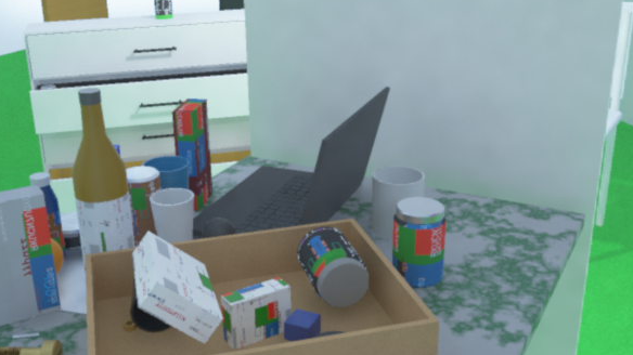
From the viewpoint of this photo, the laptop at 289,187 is one hundred forty-five centimetres away.
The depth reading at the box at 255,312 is ninety-seven centimetres.
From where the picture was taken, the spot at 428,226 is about one hundred eight centimetres away.
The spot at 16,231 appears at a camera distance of ninety-nine centimetres.
